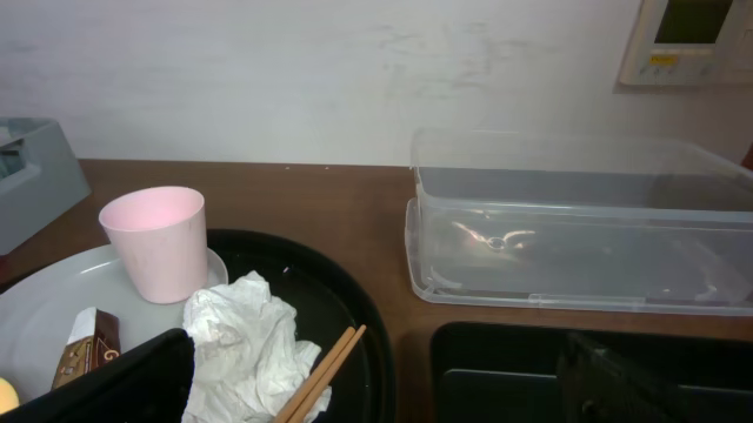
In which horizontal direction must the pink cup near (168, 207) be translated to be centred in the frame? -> right
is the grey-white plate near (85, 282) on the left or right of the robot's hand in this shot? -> left
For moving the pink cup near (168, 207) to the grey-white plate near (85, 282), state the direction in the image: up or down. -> down
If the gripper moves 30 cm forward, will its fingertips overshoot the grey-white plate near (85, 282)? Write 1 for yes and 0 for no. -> 1
